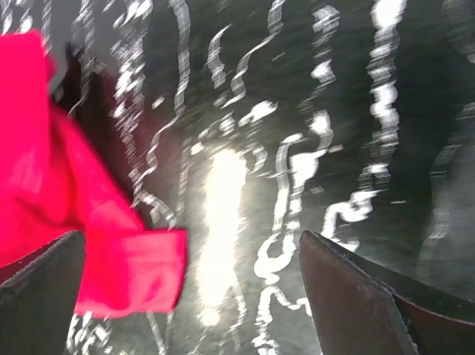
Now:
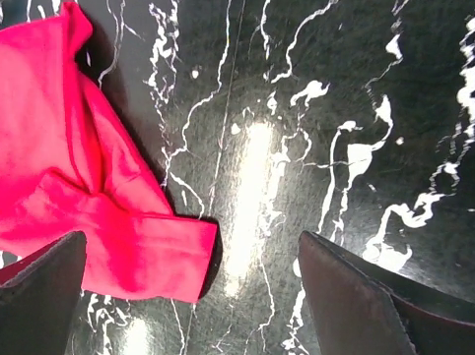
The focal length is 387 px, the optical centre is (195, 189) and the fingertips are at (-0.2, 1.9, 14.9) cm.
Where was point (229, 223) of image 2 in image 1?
[196, 234]
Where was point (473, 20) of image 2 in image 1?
[381, 47]
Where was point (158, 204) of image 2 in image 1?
[129, 223]
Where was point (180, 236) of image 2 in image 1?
[156, 248]
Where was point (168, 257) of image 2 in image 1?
[145, 269]
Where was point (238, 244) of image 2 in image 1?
[207, 252]
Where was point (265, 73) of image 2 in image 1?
[219, 98]
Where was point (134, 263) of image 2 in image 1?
[113, 280]
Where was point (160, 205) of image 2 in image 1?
[131, 224]
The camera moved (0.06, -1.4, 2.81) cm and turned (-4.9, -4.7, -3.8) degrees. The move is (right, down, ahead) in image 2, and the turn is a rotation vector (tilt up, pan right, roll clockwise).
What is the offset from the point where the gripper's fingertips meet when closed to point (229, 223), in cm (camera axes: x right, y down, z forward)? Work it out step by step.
In image 1: (196, 234)
Lens distortion: small
With the camera's turn undone = (196, 234) rotated by (4.9, 4.7, 3.8) degrees = (226, 202)
Parallax in y = 202 - 223 = -21 px
Pixels from centre = 202 - 189 = 13 px
Depth = (focal length · move down - pixels from centre · move ahead) / parallax = (387 · (-1.4) - 13 · 2.81) / (-21) = (-541.8 - 36.53) / (-21) = -578.33 / (-21) = 27.5 cm
Right of the camera = (x - centre x) · depth / focal length = (229 - 195) · 27.5 / 387 = 2.4 cm
Down from the camera = (y - centre y) · depth / focal length = (223 - 189) · 27.5 / 387 = 2.4 cm
Offset = (right, down, depth) - fingertips = (2.4, 2.4, 27.5) - (-0.2, 1.9, 14.9) = (2.6, 0.5, 12.6) cm
Would closing now pinch that exact spot? no
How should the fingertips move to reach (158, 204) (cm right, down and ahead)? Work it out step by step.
In image 1: (129, 223)
Lens distortion: small
With the camera's turn undone = (129, 223) rotated by (4.9, 4.7, 3.8) degrees = (160, 186)
Parallax in y = 186 - 204 = -18 px
Pixels from centre = 186 - 189 = -3 px
Depth = (focal length · move down - pixels from centre · move ahead) / parallax = (387 · (-1.4) - (-3) · 2.81) / (-18) = (-541.8 - (-8.43)) / (-18) = -533.37 / (-18) = 29.6 cm
Right of the camera = (x - centre x) · depth / focal length = (158 - 195) · 29.6 / 387 = -2.8 cm
Down from the camera = (y - centre y) · depth / focal length = (204 - 189) · 29.6 / 387 = 1.1 cm
Offset = (right, down, depth) - fingertips = (-2.8, 1.1, 29.6) - (-0.2, 1.9, 14.9) = (-2.6, -0.8, 14.7) cm
Would closing now pinch that exact spot? no
